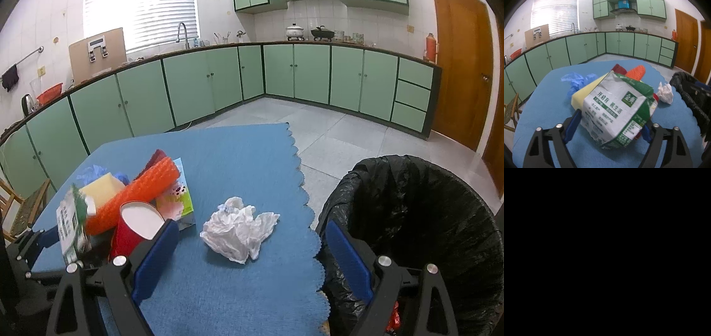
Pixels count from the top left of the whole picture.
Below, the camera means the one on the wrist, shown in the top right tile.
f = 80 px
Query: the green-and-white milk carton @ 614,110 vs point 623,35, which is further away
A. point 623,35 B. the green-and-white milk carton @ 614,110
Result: A. point 623,35
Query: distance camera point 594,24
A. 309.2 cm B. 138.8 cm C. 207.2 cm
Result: C. 207.2 cm
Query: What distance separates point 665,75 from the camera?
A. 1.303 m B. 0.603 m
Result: A. 1.303 m
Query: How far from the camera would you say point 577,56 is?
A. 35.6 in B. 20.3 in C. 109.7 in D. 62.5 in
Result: D. 62.5 in
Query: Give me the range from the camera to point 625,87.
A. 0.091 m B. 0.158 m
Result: A. 0.091 m
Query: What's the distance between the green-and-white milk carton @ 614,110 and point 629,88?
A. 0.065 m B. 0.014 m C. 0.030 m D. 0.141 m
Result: C. 0.030 m
